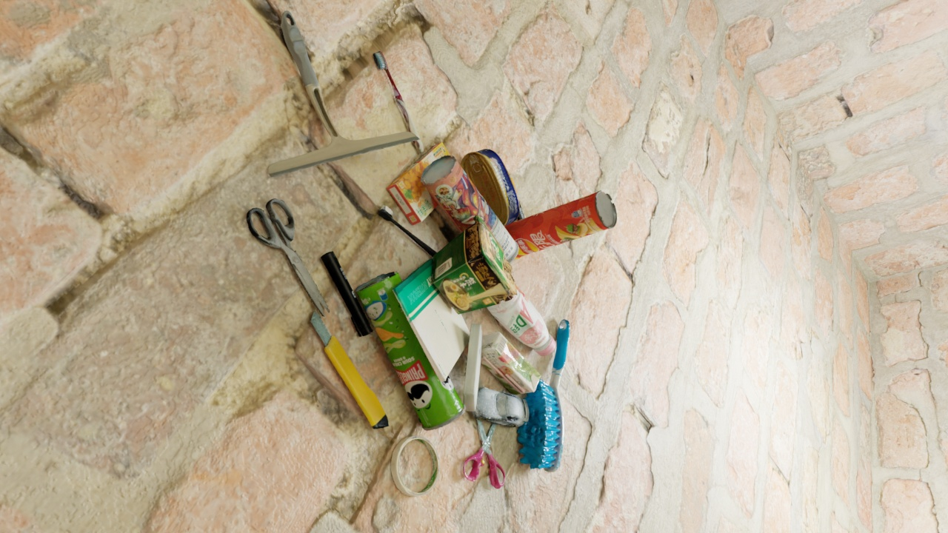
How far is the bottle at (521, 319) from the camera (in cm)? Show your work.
Edges: (503, 301), (550, 354)
Physical span parallel to the image plane ≈ 12.7 cm
Span in the image = √((550 - 503)² + (354 - 301)²) = 71 px
Focal length ≈ 680 px
Depth = focal length · physical span / span in the image = 680 · 12.7 / 71 = 121.6 cm
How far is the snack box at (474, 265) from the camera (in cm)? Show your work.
Edges: (464, 230), (511, 298)
Physical span parallel to the image plane ≈ 13.4 cm
Span in the image = √((511 - 464)² + (298 - 230)²) = 83 px
Depth = focal length · physical span / span in the image = 680 · 13.4 / 83 = 109.8 cm
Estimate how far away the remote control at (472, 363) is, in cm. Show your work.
Edges: (477, 323), (469, 412)
Physical span parallel to the image plane ≈ 14.1 cm
Span in the image = √((477 - 469)² + (412 - 323)²) = 89 px
Depth = focal length · physical span / span in the image = 680 · 14.1 / 89 = 107.7 cm
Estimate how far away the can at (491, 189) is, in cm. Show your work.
Edges: (474, 152), (517, 220)
Physical span parallel to the image plane ≈ 14.8 cm
Span in the image = √((517 - 474)² + (220 - 152)²) = 80 px
Depth = focal length · physical span / span in the image = 680 · 14.8 / 80 = 125.8 cm
